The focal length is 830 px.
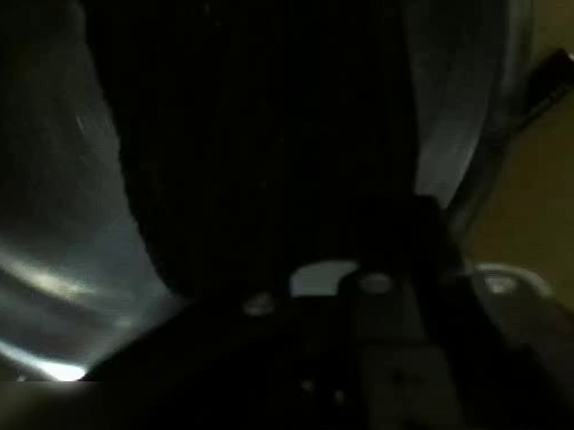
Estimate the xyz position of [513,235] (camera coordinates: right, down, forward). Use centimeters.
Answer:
(8.6, 0.8, 32.6)

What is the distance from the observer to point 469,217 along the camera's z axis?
0.682 feet

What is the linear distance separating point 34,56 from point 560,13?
0.182 metres

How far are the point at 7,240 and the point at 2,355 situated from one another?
38mm

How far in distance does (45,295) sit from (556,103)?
7.45 inches

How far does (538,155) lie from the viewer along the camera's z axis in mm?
313

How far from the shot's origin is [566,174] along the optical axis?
1.029ft

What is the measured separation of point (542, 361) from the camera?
0.341 ft

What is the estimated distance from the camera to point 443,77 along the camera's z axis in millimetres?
208

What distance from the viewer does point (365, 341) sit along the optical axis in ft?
0.353

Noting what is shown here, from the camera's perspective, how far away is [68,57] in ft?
0.919

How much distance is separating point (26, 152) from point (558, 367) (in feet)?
0.683

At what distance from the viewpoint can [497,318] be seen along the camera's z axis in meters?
0.122

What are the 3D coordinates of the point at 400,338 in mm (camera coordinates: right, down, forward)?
(14, 16, 110)

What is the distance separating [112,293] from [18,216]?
0.039 metres

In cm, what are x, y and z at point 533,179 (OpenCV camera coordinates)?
(9.2, -1.4, 31.7)

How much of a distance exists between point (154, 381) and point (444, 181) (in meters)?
0.122

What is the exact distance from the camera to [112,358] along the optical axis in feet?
0.359
